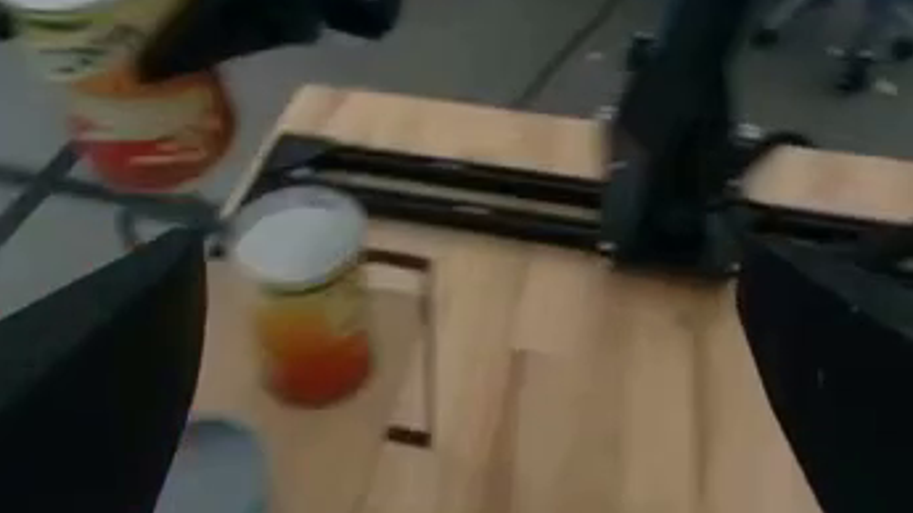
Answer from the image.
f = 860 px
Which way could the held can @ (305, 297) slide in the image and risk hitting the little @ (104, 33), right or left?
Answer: Left.
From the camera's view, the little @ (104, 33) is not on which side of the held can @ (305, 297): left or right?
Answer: Right.
